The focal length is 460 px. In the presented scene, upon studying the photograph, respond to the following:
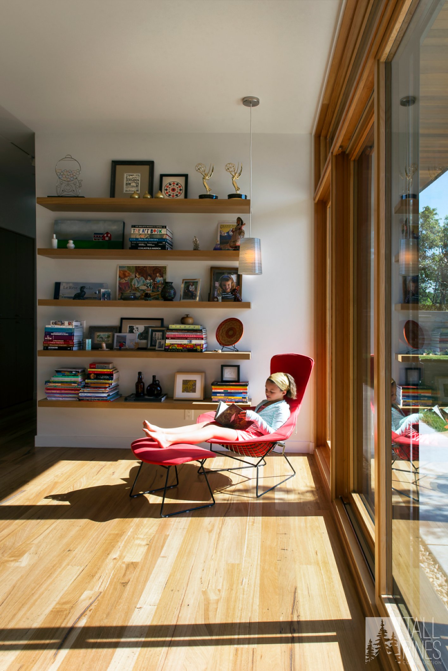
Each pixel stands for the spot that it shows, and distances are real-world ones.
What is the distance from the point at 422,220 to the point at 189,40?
2.29 m

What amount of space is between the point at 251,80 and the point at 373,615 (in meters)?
3.38

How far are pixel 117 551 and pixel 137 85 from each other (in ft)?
10.6

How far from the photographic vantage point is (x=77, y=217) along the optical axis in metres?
4.51

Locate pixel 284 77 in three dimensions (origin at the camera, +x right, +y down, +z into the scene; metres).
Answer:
(0.44, -1.87, 3.29)

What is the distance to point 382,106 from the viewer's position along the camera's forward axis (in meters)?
1.76

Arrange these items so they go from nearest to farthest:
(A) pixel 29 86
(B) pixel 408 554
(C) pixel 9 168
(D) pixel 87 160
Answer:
1. (B) pixel 408 554
2. (A) pixel 29 86
3. (D) pixel 87 160
4. (C) pixel 9 168

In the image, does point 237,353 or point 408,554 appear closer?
point 408,554

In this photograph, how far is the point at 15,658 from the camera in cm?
168

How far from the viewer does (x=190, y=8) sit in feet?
8.44

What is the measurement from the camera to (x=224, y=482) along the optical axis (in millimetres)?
3520

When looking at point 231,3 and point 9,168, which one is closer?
point 231,3

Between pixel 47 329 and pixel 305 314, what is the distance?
247cm

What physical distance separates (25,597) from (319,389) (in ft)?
9.57

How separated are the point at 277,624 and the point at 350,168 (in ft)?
8.37

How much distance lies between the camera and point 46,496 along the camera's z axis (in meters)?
3.17

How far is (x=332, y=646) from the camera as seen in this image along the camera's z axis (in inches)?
69.1

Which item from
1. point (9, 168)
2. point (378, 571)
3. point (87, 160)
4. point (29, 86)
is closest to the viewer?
point (378, 571)

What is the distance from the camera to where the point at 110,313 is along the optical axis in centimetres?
450

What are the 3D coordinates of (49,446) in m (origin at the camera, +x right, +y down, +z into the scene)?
(-1.70, 1.08, 4.45)

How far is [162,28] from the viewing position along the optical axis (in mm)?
2756

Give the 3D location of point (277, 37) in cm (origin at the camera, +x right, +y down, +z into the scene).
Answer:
(33, -185, 282)

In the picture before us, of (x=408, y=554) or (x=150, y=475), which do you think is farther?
(x=150, y=475)
